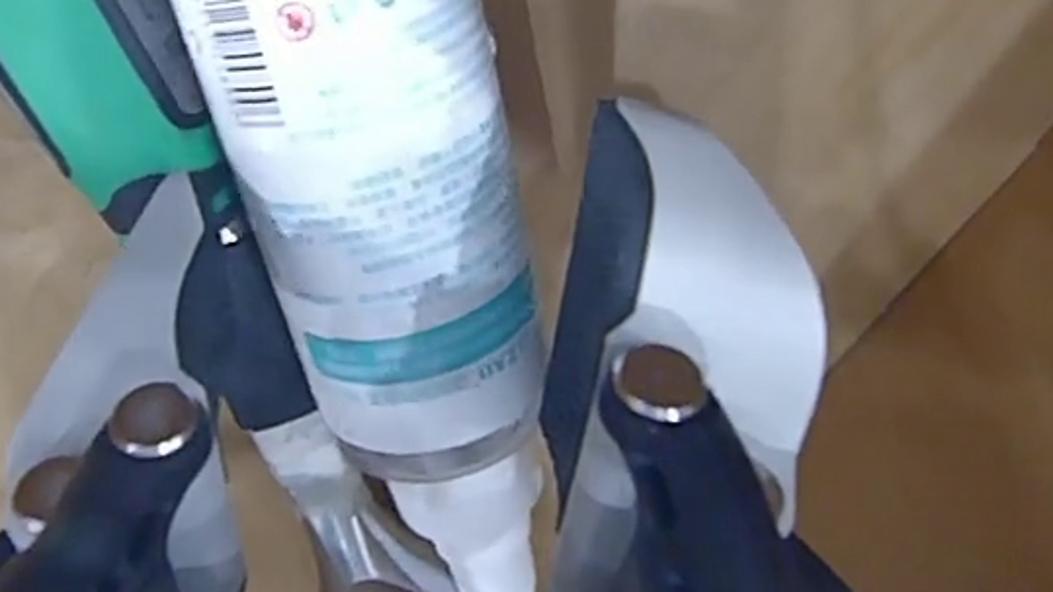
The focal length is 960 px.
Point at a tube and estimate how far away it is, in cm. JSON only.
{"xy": [336, 24], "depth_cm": 11.5}
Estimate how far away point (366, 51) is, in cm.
11.7
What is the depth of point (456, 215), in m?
0.129
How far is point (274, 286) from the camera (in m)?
0.137
